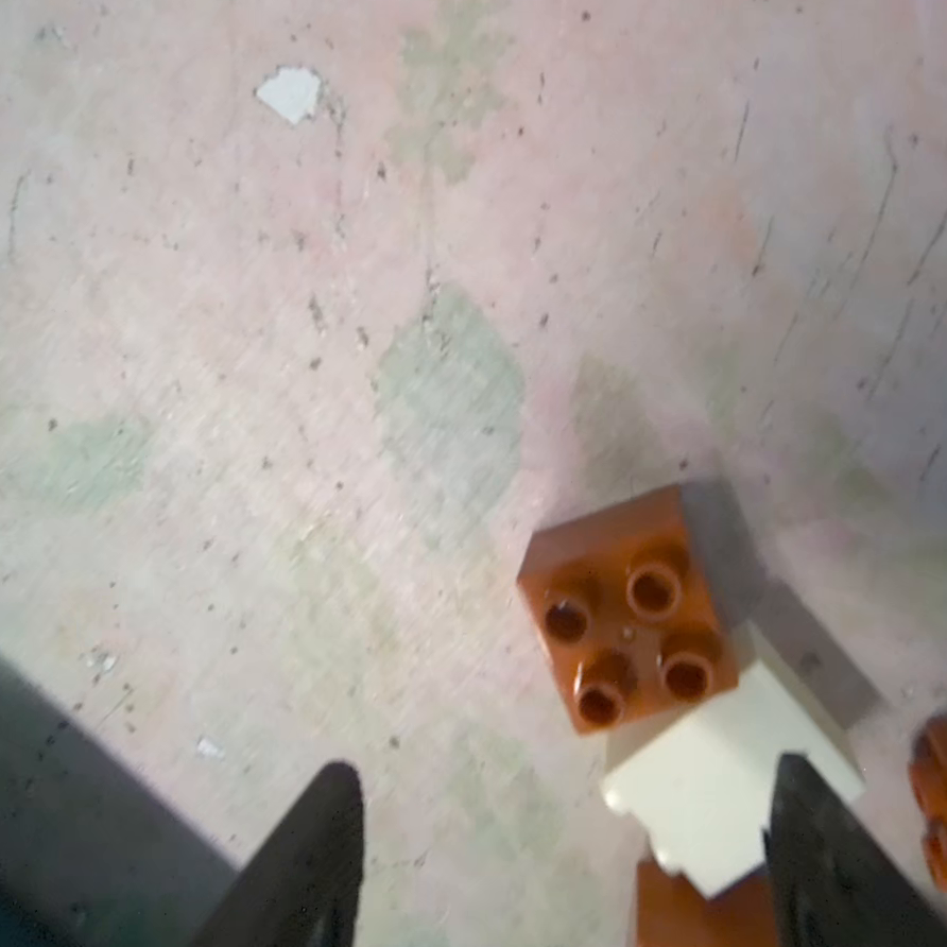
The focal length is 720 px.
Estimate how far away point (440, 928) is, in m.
0.170
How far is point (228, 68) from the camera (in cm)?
13.7
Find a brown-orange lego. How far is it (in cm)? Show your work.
Position in the image: (609, 581)
Edges: (543, 639), (706, 587)
Span in the image = √((706 − 543)² + (639 − 587)²) = 171 px
True span ≈ 3.0 cm
Depth = focal length × true span ÷ span in the image = 720 × 3.0 ÷ 171 = 12.6 cm
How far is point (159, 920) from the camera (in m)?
0.179
